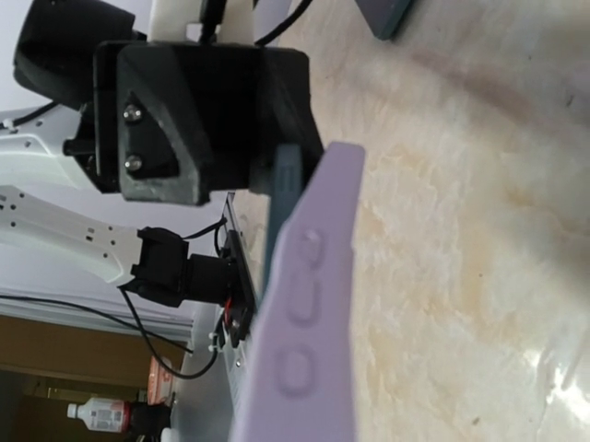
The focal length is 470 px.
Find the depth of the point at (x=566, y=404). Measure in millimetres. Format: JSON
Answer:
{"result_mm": 151}
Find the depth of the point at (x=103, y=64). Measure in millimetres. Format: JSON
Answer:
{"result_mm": 188}
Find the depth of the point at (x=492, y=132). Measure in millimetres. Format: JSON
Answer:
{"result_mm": 217}
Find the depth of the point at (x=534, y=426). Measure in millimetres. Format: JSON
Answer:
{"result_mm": 162}
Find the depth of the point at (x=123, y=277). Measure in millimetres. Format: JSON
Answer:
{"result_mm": 550}
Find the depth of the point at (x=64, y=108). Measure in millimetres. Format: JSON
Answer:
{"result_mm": 332}
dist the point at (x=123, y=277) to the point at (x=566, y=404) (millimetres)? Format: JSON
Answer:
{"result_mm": 501}
